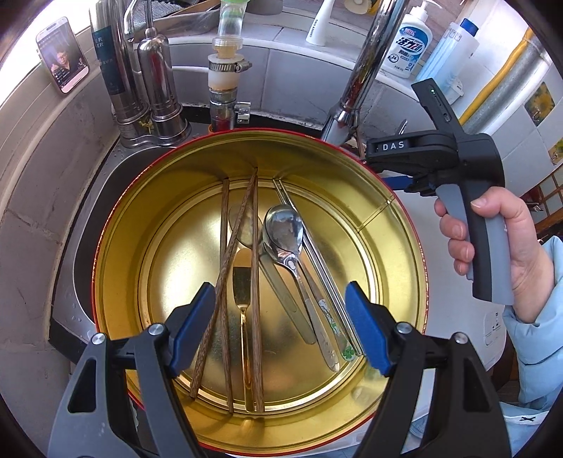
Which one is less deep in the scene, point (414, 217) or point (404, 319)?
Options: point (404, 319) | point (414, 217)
point (404, 319)
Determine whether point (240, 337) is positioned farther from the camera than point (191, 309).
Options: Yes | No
Yes
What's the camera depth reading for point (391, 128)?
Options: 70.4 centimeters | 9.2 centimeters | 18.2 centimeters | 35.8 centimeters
35.8 centimeters
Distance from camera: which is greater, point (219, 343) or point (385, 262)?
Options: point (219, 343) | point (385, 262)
point (385, 262)
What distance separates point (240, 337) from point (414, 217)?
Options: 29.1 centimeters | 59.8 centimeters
29.1 centimeters
